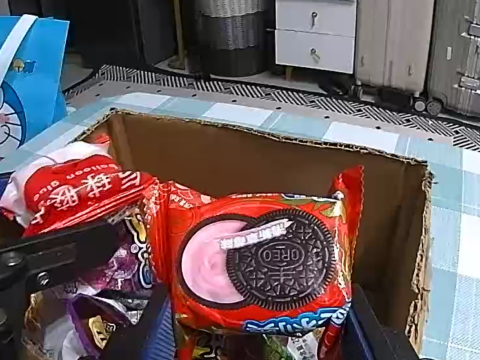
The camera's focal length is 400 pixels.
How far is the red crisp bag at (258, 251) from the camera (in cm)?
12.0
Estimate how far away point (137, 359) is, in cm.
8.1
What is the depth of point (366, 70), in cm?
165.0
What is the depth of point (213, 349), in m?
0.12
